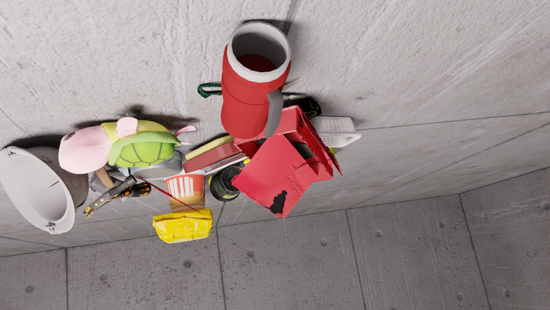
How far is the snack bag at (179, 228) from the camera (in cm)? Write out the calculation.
Edge pixels: (152, 225), (212, 217)
Physical size parallel to the image plane ≈ 17.4 cm
Size in the image = √((212 − 152)² + (225 − 217)²) = 61 px
Focal length ≈ 390 px
Depth = focal length × physical size ÷ size in the image = 390 × 17.4 ÷ 61 = 111.2 cm
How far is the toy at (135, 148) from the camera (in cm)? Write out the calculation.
Edge pixels: (59, 146), (196, 129)
Physical size parallel to the image plane ≈ 24.9 cm
Size in the image = √((196 − 59)² + (146 − 129)²) = 138 px
Depth = focal length × physical size ÷ size in the image = 390 × 24.9 ÷ 138 = 70.4 cm
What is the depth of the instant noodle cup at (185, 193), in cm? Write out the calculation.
Edge pixels: (185, 173), (185, 211)
Physical size parallel to the image plane ≈ 11.2 cm
Size in the image = 211 − 173 = 38 px
Depth = focal length × physical size ÷ size in the image = 390 × 11.2 ÷ 38 = 114.9 cm
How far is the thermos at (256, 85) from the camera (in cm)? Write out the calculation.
Edge pixels: (259, 21), (251, 138)
Physical size parallel to the image plane ≈ 16.5 cm
Size in the image = √((259 − 251)² + (138 − 21)²) = 117 px
Depth = focal length × physical size ÷ size in the image = 390 × 16.5 ÷ 117 = 55.0 cm
